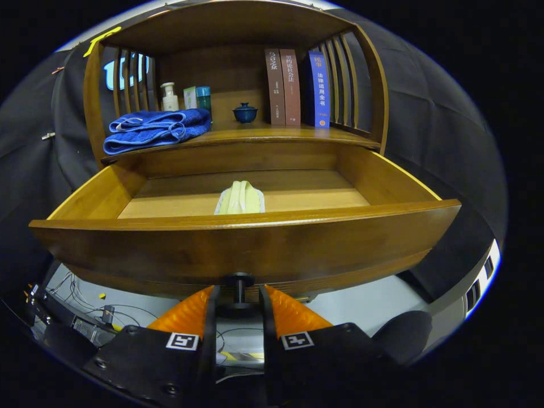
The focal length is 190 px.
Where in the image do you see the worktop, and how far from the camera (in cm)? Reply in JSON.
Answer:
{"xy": [265, 134], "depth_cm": 28.8}

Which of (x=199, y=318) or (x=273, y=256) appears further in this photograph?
(x=273, y=256)

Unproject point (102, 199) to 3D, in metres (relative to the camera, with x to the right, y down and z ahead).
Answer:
(-0.282, -0.014, 0.215)

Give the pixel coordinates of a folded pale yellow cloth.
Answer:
(241, 198)

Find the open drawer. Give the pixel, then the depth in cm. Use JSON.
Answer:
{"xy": [242, 243], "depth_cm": 11.1}

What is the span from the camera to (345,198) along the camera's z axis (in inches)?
13.32

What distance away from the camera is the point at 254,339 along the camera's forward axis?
26.04 inches

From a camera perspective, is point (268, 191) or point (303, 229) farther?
point (268, 191)

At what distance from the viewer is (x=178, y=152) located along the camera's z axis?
14.66 inches

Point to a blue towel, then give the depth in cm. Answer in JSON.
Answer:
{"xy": [154, 129], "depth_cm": 23.5}

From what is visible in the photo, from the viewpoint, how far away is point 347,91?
0.35 meters

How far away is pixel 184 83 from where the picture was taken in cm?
43.6

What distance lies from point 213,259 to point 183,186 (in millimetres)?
298

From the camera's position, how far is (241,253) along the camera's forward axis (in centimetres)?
11.6

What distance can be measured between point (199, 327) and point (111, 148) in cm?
35.4

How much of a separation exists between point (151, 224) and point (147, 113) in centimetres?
37.9

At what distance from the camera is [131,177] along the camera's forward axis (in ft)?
1.04

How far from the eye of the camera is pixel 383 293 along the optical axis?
2.749 ft

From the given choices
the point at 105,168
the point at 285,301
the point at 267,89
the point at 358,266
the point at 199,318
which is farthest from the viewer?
the point at 267,89

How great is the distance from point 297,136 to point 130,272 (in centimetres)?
29.9

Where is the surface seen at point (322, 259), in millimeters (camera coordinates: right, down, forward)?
(39, 47, 131)

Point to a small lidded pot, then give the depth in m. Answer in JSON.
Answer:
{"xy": [246, 113], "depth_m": 0.435}
